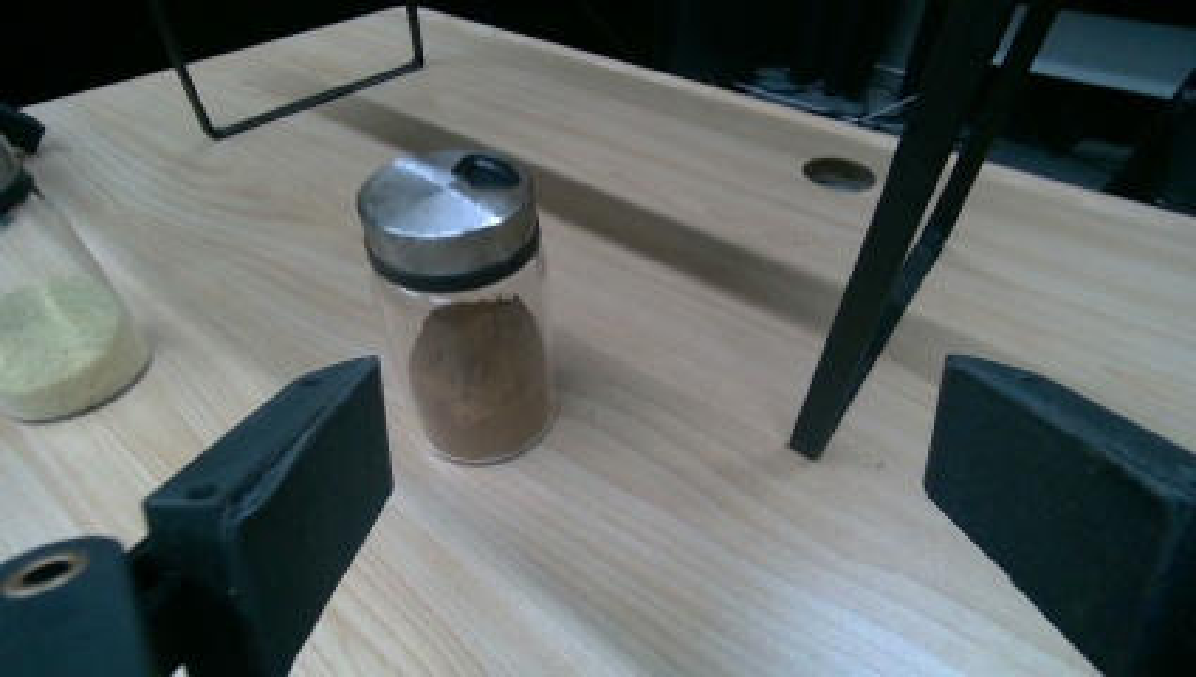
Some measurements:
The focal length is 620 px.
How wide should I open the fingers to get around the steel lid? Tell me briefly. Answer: Probably around 1.9 inches.
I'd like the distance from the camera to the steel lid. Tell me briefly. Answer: Depth: 6.5 inches.
